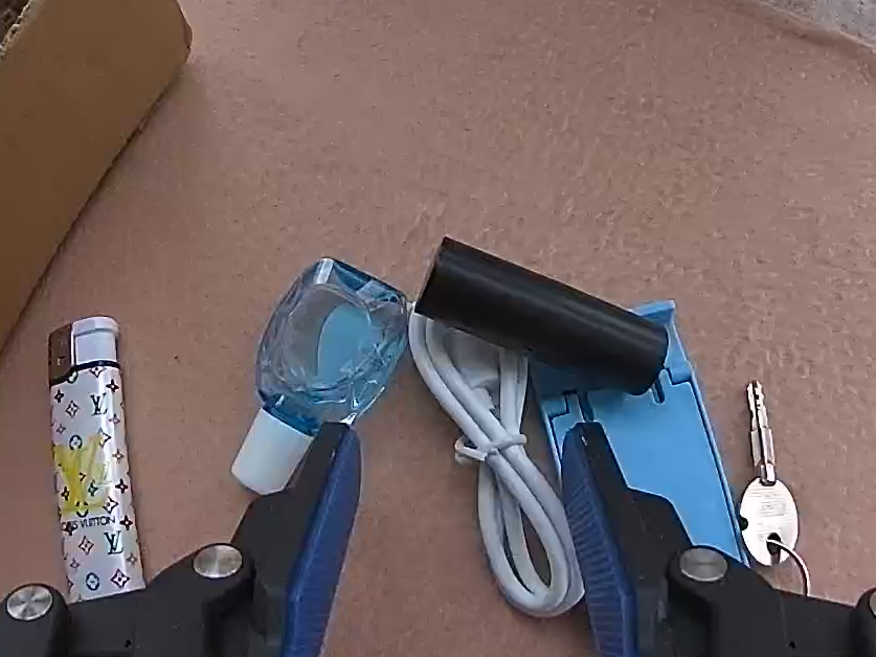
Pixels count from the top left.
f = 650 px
Prompt: Which side, right or left, should the arm veer to avoid clipping the patterned lighter?
[a] right
[b] left
Response: [a]

Prompt: Assuming x increases rightward, does the key at <767, 490> have a larger x-coordinate than the image's centre pixel?
[a] no
[b] yes
Response: [b]

Prompt: If the wrist turned the camera away from the blue stand at <666, 437>, would it be turning right or left?
[a] left
[b] right
Response: [a]

Prompt: Drag the blue stand at <666, 437> horizontally toward the nearest side edge of the frame. Which of its sides is at the back, right or left?
[a] left
[b] right
Response: [a]

Prompt: To widen the gap between the black cylinder at <540, 327> and the key at <767, 490> by moving only the black cylinder at <540, 327>, should it be shoved right or left in the image?
[a] right
[b] left
Response: [b]

